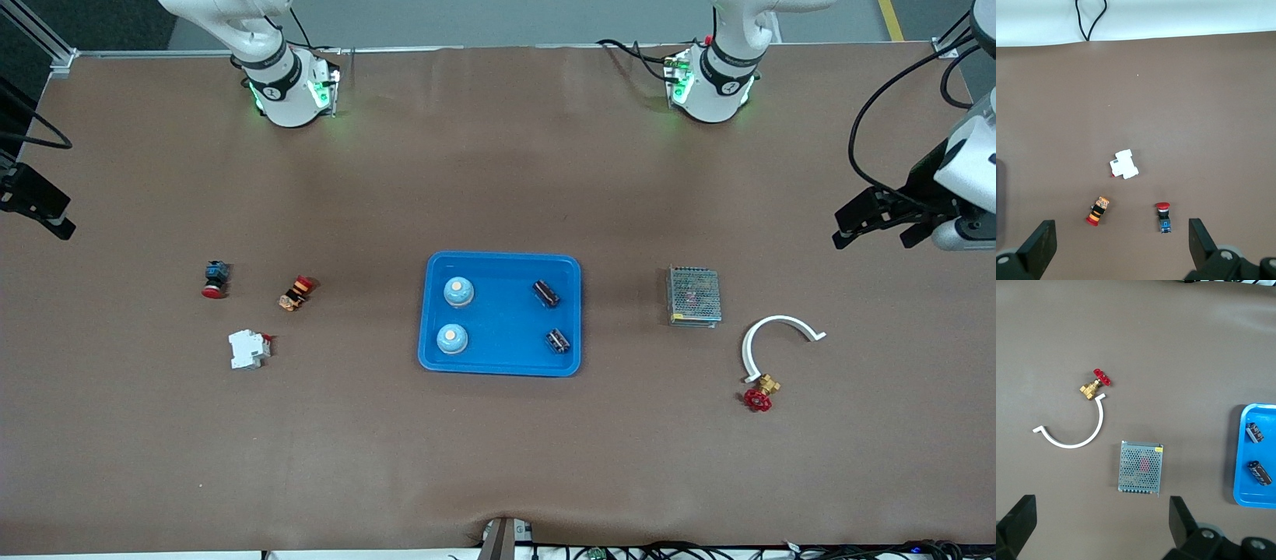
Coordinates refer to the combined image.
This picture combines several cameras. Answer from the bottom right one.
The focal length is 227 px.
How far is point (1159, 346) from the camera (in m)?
0.58
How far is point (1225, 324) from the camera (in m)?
0.58
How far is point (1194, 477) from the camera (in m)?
0.59
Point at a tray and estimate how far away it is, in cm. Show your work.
Location: (1240, 455)
Edge pixels: (1266, 508), (1273, 405)
Size in the image = √((1273 − 1266)² + (508 − 405)²) = 103 px
True size ≈ 26.4 cm
Depth = focal length × true size / size in the image = 227 × 26.4 / 103 = 58.2 cm
